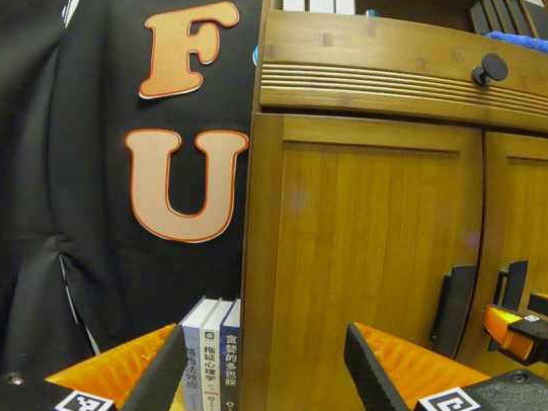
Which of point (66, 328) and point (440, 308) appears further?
point (66, 328)

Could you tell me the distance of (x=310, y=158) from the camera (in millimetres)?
340

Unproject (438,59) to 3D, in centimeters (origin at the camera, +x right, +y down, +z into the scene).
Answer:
(20.8, -20.1, 32.8)

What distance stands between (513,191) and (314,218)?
0.264 metres

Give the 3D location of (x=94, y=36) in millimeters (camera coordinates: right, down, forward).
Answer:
(-550, -566, 747)

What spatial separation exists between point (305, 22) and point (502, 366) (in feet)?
2.064

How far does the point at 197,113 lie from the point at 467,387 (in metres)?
0.802

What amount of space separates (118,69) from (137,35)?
128 mm

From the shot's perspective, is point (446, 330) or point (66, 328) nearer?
point (446, 330)

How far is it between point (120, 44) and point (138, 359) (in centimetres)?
96.7

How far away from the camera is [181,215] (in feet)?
2.615

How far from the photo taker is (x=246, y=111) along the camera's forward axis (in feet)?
2.477

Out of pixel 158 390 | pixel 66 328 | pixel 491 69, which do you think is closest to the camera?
pixel 158 390

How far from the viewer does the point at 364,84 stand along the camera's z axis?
333 mm

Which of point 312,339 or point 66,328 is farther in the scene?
point 66,328

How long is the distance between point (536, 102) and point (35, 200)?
41.98 inches

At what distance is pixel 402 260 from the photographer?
1.138 feet

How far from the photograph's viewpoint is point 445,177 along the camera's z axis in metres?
0.338

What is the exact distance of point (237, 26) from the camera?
0.740 meters

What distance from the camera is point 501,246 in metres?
0.338

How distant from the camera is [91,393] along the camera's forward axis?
79 millimetres

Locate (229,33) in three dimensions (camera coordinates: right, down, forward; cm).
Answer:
(-11.8, -51.4, 74.2)

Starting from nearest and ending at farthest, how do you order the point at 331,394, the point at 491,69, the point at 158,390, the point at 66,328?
1. the point at 158,390
2. the point at 491,69
3. the point at 331,394
4. the point at 66,328
